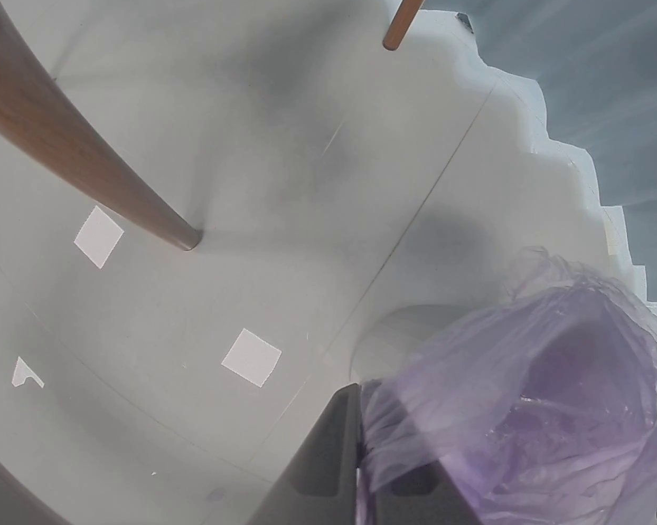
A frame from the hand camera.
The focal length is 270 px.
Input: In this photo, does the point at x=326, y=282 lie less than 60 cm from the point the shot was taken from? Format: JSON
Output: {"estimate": true}
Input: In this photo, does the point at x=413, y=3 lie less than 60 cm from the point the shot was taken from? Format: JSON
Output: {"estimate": true}
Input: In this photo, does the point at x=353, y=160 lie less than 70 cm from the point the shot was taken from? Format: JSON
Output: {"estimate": true}
